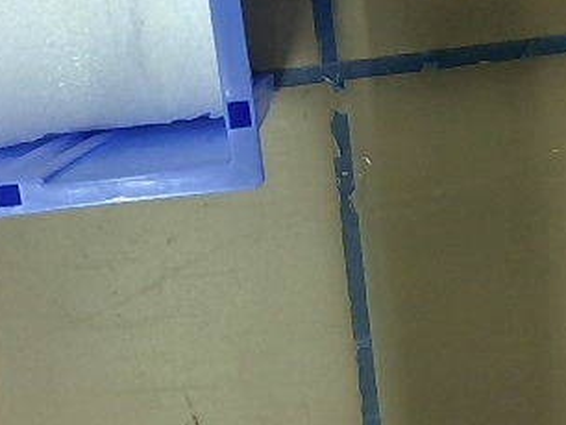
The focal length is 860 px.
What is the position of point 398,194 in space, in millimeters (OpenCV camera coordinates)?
(64, -10, 470)

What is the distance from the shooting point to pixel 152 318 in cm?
49.3

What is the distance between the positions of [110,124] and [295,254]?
127 mm

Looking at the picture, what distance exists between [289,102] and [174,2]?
0.280 feet

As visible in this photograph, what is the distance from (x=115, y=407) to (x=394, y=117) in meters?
0.235

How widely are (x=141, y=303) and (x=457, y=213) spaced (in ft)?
0.609

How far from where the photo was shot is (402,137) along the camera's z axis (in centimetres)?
46.3

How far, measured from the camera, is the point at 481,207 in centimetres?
47.0

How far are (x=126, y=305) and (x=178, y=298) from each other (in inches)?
1.19

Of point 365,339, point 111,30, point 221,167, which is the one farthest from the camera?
point 365,339

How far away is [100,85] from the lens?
16.62 inches

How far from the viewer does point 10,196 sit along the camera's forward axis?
1.105 ft

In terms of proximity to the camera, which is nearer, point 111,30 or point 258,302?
point 111,30

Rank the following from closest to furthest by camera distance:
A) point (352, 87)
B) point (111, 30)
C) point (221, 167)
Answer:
point (221, 167) < point (111, 30) < point (352, 87)

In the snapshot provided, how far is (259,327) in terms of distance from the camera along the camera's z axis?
492mm

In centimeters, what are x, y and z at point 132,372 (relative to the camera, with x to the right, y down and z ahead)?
(-8.8, 9.3, 50.2)

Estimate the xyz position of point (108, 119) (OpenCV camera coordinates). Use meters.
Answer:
(-0.087, -0.047, 0.426)

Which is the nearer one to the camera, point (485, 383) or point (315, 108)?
point (315, 108)

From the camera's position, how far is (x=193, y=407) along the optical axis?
1.658 feet

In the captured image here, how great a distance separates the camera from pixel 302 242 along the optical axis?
47.9cm

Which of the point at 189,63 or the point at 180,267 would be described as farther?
the point at 180,267

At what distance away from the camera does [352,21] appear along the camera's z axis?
17.66 inches
